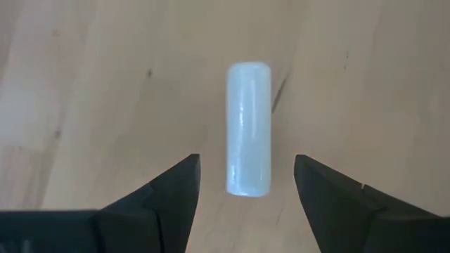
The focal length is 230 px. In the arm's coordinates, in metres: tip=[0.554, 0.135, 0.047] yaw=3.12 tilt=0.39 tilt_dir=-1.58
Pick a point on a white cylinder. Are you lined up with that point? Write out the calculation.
White cylinder: at (249, 87)
Going straight down, the gripper lands at: (244, 160)
Offset right in the image ≈ 0.002 m
Offset up in the image ≈ 0.039 m
Image right, in the arm's axes = (cos(yaw), sin(yaw)) = (cos(3.12), sin(3.12)) = (-1.000, 0.022)
Image up, in the arm's axes = (-sin(yaw), cos(yaw)) = (-0.022, -1.000)
Move = offset right · image right + offset up · image up = 0.002 · (-1.000, 0.022) + 0.039 · (-0.022, -1.000) = (-0.003, -0.039) m
New position = tip + move = (0.554, 0.135) + (-0.003, -0.039) = (0.551, 0.096) m
Length of the move = √((-0.003)² + (-0.039)²) = 0.039 m
Lined up (within 0.02 m)? 0.039 ≥ 0.02, so no
